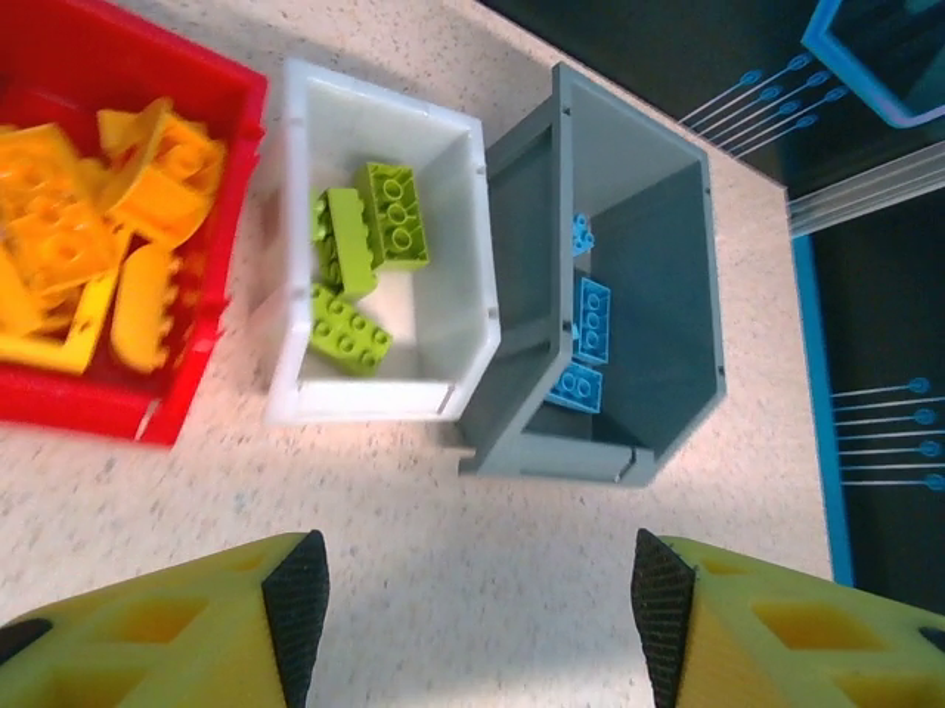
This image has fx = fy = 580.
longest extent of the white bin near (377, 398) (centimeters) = 18
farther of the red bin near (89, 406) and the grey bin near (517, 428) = grey bin
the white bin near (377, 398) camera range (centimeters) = 32
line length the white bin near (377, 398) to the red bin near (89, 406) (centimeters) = 13
